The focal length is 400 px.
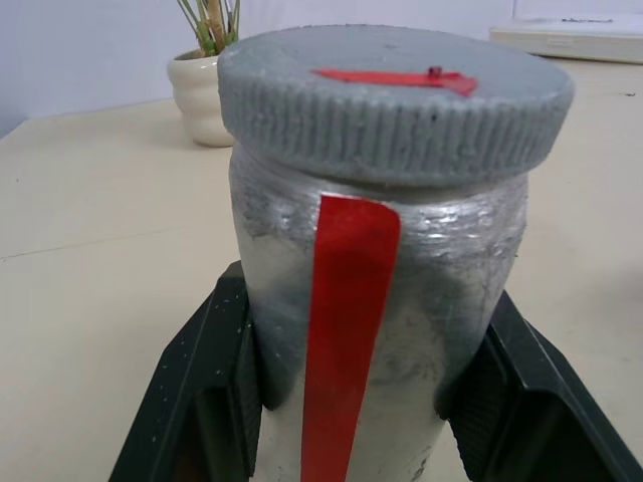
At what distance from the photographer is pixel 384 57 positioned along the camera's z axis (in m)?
0.063

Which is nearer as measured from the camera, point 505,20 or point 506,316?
point 506,316

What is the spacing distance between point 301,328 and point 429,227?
23 millimetres

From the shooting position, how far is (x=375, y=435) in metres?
0.067

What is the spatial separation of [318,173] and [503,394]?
0.142 feet

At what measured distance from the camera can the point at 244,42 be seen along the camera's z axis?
6.6cm

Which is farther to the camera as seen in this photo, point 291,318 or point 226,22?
point 226,22

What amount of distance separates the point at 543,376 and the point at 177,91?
15.55 inches

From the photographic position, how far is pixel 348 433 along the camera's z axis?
0.067 m

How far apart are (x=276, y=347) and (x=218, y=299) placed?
0.015m

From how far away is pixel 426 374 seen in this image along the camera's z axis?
2.42 inches

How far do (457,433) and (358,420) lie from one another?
0.022 meters

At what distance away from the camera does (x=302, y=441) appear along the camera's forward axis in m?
0.071

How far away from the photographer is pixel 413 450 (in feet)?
0.242

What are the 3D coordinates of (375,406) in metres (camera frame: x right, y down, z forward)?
(0.009, 0.026, 0.063)

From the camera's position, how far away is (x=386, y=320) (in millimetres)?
56

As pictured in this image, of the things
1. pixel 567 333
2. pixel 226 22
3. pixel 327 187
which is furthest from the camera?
pixel 226 22

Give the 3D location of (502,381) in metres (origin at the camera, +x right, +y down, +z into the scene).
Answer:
(0.028, 0.021, 0.060)

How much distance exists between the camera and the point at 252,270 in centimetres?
6.1

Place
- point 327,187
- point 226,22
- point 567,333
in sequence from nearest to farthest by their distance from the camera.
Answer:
1. point 327,187
2. point 567,333
3. point 226,22

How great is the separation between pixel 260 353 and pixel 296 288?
0.019 m

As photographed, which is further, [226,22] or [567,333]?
[226,22]

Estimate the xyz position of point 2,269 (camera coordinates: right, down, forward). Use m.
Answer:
(-0.206, 0.018, 0.252)
